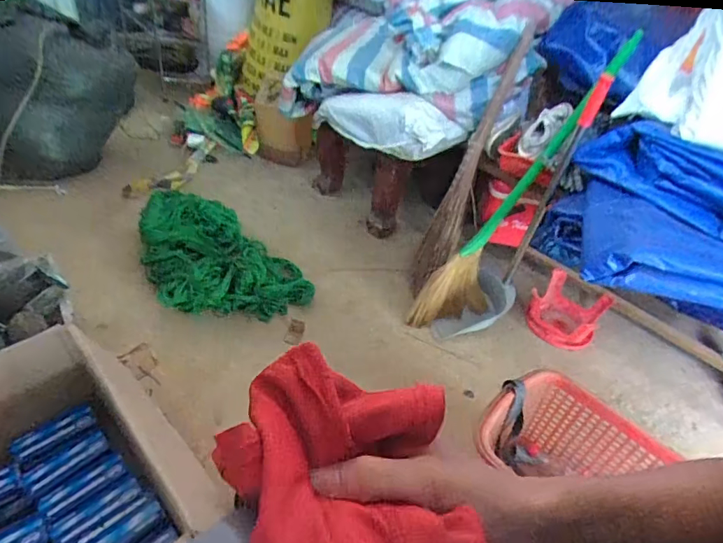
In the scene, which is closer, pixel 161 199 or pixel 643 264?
pixel 643 264

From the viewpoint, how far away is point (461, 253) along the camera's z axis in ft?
4.711

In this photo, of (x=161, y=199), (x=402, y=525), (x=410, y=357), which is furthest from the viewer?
(x=161, y=199)

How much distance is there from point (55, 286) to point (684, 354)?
178.2cm

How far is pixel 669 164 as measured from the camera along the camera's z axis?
1051mm

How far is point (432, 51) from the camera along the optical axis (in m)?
1.435

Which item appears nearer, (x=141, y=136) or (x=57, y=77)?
(x=57, y=77)

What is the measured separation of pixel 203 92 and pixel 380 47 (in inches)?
39.17

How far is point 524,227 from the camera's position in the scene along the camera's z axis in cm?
155.7

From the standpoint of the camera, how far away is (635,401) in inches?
51.51

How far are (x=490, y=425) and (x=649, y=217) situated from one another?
0.587 meters

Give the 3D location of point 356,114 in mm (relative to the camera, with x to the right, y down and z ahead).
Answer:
(-16, -547, 1577)

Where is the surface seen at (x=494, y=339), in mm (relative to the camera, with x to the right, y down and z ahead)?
(419, 216, 1431)

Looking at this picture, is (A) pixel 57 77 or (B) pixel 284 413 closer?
(B) pixel 284 413

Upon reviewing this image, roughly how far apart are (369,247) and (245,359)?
735 mm

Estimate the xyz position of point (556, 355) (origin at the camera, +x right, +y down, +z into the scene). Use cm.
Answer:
(60.8, 26.1, 141.4)

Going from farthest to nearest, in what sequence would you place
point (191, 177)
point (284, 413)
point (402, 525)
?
point (191, 177) > point (284, 413) > point (402, 525)

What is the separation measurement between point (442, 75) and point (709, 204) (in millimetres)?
826

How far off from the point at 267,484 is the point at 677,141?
1.196 m

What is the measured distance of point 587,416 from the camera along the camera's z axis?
1004 millimetres

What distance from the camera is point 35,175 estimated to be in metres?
1.751

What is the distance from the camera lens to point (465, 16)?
1430 millimetres

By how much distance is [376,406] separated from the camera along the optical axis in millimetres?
247
